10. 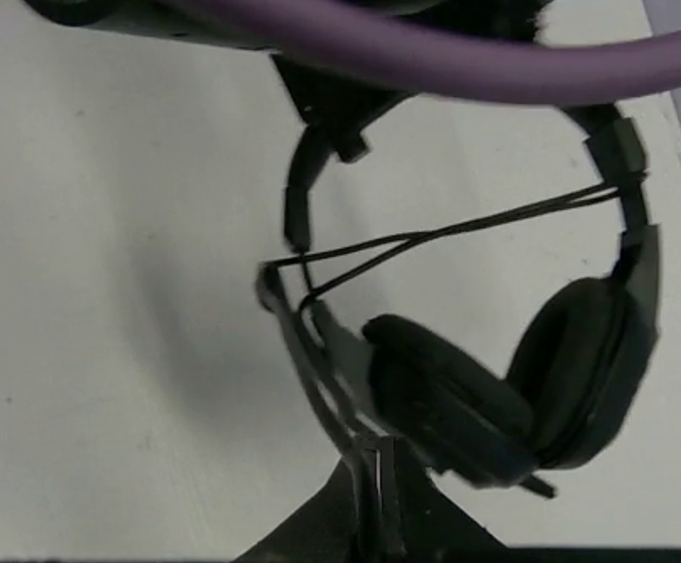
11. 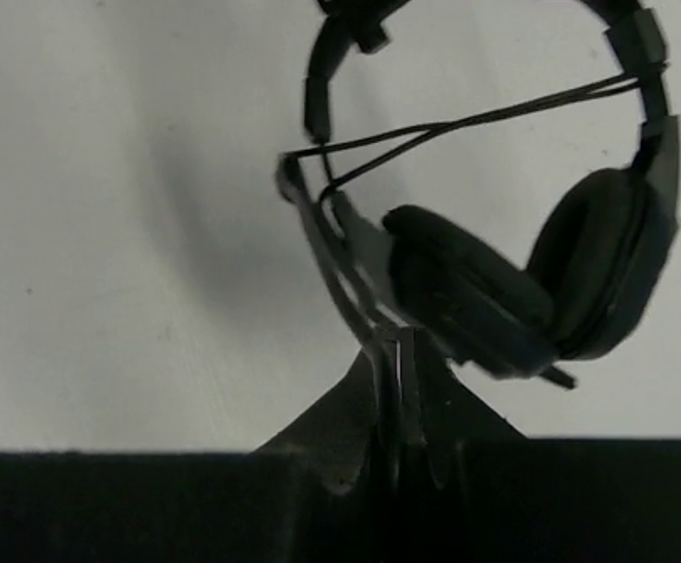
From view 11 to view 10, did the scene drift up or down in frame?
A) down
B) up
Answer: A
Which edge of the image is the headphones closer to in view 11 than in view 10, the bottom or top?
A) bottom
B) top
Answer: B
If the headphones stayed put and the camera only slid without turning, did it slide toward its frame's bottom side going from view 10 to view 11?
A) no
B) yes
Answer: B
